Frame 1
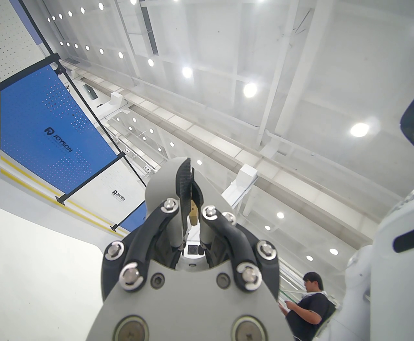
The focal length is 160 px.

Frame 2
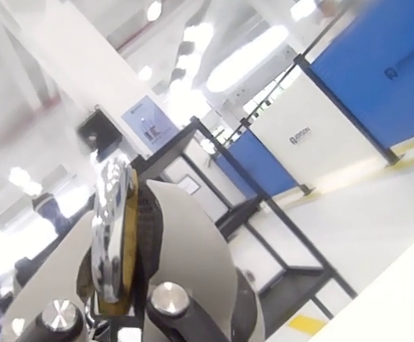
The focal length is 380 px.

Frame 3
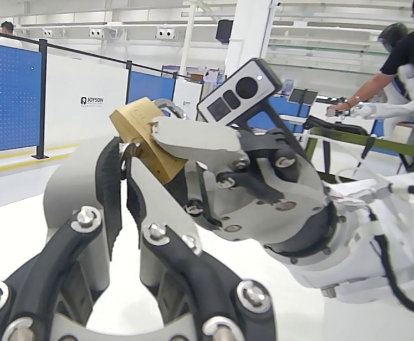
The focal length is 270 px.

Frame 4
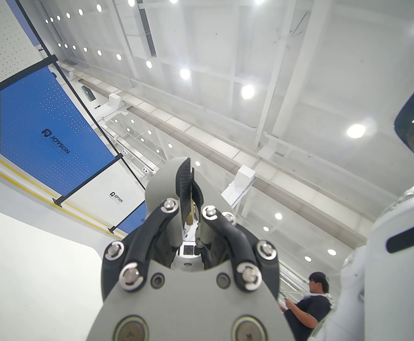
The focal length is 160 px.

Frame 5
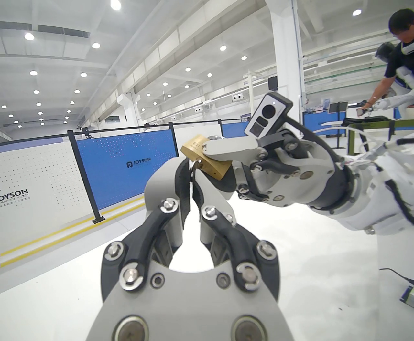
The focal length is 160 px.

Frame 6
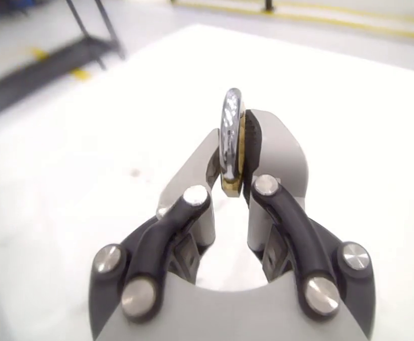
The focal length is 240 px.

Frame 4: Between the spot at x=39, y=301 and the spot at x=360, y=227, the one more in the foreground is the spot at x=39, y=301.
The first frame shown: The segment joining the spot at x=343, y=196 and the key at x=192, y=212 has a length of 5.07 metres.
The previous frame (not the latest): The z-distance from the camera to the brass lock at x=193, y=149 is 0.15 metres.
